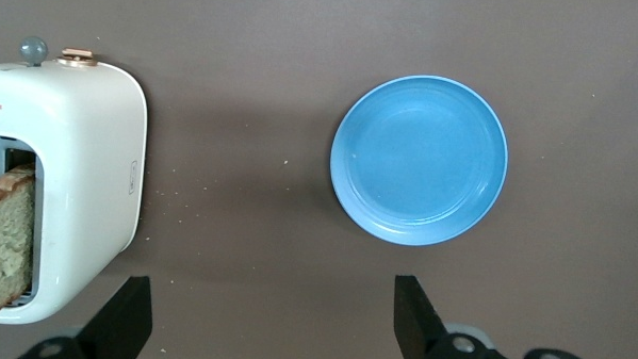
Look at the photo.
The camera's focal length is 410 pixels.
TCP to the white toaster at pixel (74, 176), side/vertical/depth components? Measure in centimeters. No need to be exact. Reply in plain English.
To land the fingertips on the white toaster at pixel (74, 176), translate the gripper 18 centimeters to the left, 1 centimeter up and 17 centimeters forward.

